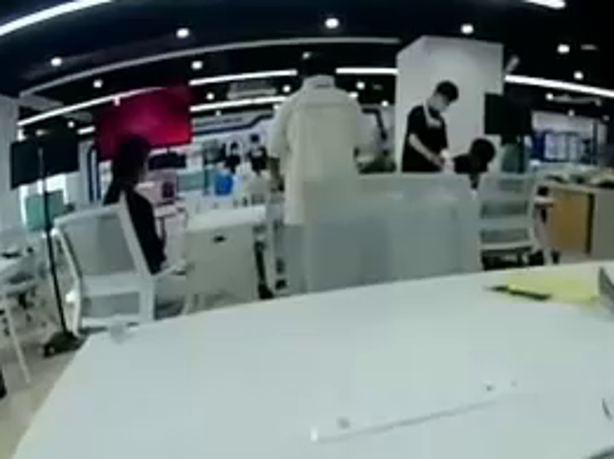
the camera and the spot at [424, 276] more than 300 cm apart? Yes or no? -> No.
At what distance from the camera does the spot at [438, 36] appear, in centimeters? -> 587.7
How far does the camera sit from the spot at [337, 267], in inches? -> 47.4
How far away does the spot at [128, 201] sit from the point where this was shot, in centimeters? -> 217.6
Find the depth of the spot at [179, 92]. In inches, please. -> 113.9
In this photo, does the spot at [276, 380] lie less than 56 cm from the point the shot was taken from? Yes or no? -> No.
